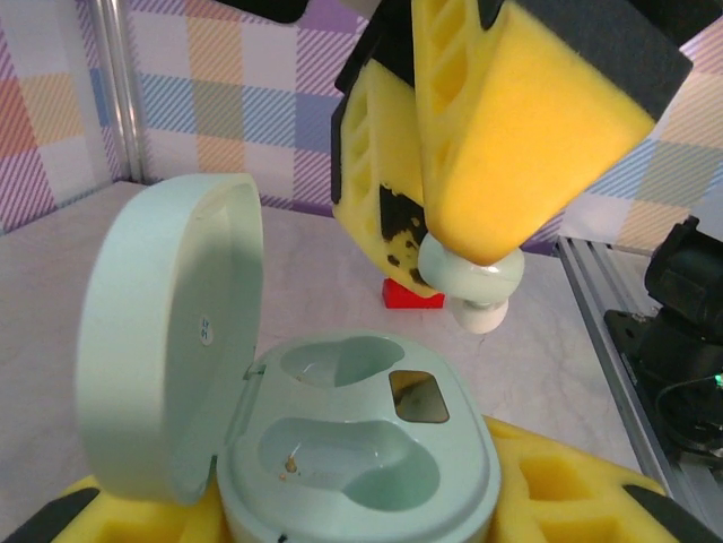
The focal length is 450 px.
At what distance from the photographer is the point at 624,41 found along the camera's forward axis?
78 mm

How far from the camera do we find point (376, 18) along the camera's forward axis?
12.5 cm

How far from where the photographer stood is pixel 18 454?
29.8 cm

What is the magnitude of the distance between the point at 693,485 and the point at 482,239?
37.6cm

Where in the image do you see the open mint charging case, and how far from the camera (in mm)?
[362, 453], 65 mm

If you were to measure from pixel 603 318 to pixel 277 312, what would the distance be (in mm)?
369

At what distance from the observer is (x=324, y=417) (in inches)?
2.64

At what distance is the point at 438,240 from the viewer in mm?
77

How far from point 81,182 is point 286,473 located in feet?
2.57

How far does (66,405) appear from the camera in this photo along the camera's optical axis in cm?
33.6

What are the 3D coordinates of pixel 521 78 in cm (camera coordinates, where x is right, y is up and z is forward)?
(2.6, 3.0, 6.8)

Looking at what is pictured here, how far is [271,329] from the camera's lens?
0.44 m

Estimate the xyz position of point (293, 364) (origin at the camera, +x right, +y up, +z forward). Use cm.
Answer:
(-1.2, -1.8, 8.8)

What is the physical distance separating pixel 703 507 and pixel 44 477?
0.45 metres

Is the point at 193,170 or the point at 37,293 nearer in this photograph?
the point at 37,293

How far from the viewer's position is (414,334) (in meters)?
0.45

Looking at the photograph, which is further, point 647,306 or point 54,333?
point 647,306

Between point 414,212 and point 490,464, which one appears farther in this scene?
point 414,212
